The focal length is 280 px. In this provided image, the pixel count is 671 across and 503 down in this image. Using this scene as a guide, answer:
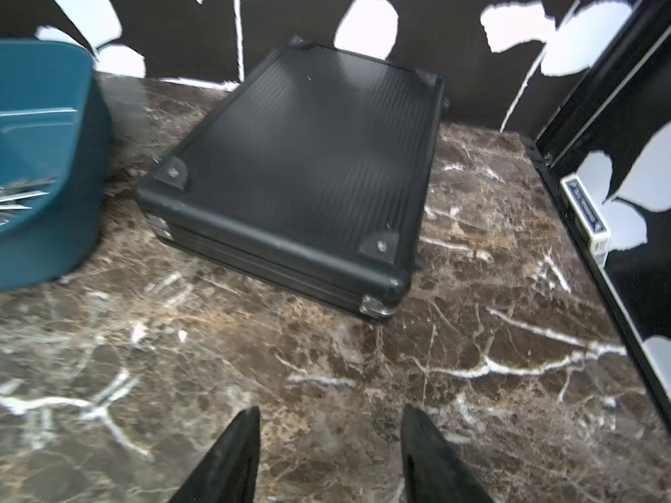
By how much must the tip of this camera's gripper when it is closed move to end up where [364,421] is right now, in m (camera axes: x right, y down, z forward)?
(0.021, 0.054, 0.094)

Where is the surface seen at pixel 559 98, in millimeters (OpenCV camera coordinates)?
(313, -200, 410)

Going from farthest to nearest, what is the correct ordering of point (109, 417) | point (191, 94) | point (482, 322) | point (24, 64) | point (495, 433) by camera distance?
1. point (191, 94)
2. point (24, 64)
3. point (482, 322)
4. point (495, 433)
5. point (109, 417)

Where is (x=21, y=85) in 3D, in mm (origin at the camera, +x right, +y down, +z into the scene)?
(-315, -156, 276)

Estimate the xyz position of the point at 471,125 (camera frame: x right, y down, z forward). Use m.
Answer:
(0.205, -0.178, 0.438)

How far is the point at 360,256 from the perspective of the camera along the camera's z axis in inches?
7.29

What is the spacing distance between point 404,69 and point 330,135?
16.4cm

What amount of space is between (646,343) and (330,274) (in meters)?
0.356

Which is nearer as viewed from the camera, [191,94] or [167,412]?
[167,412]

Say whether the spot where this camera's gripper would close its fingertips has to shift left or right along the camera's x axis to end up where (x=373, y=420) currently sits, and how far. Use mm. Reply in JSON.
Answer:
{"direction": "right", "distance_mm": 27}

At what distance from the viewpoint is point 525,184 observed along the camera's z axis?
0.356 m

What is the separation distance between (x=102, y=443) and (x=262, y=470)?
0.097 meters

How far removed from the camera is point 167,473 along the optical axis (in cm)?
15.8

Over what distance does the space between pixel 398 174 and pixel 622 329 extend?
26.9 centimetres

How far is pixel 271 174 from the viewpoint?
0.219 meters

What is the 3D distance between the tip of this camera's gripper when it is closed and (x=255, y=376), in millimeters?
117

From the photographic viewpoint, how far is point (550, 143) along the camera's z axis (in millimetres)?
438

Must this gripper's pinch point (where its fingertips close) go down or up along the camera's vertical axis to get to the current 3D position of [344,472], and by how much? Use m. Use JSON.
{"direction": "down", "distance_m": 0.074}

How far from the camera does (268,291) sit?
0.757 ft

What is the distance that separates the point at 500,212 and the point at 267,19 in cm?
35.7

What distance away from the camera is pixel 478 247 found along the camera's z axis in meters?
0.288

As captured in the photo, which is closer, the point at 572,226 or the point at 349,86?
the point at 349,86

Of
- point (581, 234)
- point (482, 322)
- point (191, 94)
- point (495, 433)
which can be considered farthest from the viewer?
point (191, 94)

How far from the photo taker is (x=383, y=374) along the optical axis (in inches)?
8.12

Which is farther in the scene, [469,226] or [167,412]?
[469,226]

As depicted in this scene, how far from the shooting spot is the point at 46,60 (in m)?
0.273

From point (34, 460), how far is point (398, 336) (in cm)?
23.9
